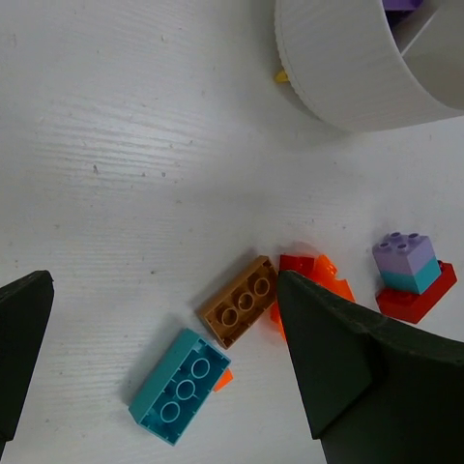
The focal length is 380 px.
How far left or right of the fingertips is the teal block at (172, 393) (cm)?
Answer: Approximately 0.3 cm to the right.
I need to line up with the lilac brick at (400, 253). How far sideways (cm)?
Answer: Close to 18.9 cm to the right.
Work out how far the lilac brick at (400, 253) is from the camera's viewpoint. (Unit: cm)
Answer: About 30.6 cm.
how far ahead of the gripper tips is the long brown lego plate at (242, 302) along its axis
(Unit: cm)
Answer: 5.0 cm more.
Does the end effector need a leftward or rightward shift to align with the long brown lego plate at (242, 302)?
Answer: Easy: right.
